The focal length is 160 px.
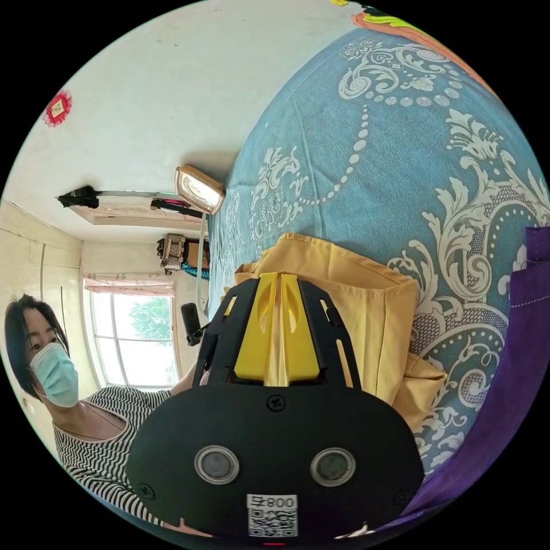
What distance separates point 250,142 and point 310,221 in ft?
2.032

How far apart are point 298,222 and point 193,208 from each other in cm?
140.5

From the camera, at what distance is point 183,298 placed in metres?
3.190

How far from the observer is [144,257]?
8.808ft

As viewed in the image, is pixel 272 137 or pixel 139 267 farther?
pixel 139 267

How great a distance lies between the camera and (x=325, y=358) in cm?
6.4

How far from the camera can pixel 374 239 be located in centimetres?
15.3

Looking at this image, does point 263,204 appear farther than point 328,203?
Yes

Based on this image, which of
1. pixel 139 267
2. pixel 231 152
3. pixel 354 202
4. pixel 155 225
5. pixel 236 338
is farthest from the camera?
pixel 139 267

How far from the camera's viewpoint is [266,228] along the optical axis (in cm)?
39.6

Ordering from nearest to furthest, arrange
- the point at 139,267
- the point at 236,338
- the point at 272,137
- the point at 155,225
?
the point at 236,338 → the point at 272,137 → the point at 155,225 → the point at 139,267

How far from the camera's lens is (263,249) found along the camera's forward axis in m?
0.400

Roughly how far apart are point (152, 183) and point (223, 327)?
1.448 meters

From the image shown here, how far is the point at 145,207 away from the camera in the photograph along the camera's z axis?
4.242 ft

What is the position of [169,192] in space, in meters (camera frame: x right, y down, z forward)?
(-0.886, -0.736, 1.064)

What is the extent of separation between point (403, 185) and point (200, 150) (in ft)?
3.252

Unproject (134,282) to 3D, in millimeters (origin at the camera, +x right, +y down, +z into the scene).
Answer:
(-2946, 47, 2613)

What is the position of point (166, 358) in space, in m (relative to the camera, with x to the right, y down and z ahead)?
(-2.671, 1.931, 3.161)

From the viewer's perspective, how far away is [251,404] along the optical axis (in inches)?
1.71

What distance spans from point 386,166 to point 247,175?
1.838ft

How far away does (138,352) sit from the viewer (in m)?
2.814

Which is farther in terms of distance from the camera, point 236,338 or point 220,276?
point 220,276

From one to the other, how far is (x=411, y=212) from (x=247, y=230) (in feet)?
1.585
